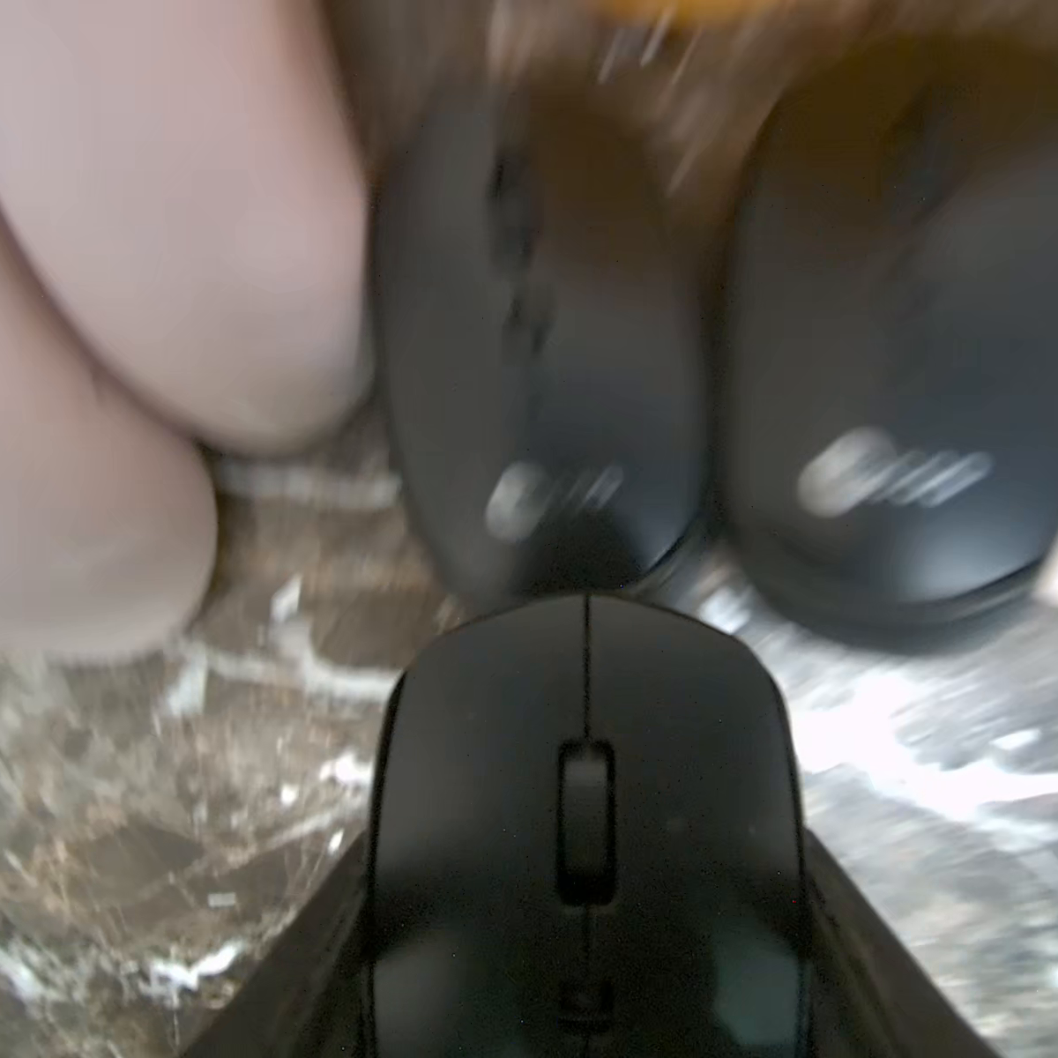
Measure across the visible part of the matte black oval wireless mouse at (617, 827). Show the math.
Physical size ≈ 5.1 cm
Edges: (371, 827), (802, 827)
Size in pixels = 802 − 371 = 431 px
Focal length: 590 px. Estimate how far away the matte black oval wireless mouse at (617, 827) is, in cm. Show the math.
Distance = focal length × physical size ÷ size in pixels = 590 × 5.1 ÷ 431 = 7.0 cm
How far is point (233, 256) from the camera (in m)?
0.10
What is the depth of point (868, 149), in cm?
9.1
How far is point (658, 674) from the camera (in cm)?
7.1
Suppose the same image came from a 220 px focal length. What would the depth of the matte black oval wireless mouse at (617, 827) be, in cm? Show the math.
Distance = focal length × physical size ÷ size in pixels = 220 × 5.1 ÷ 431 = 2.6 cm
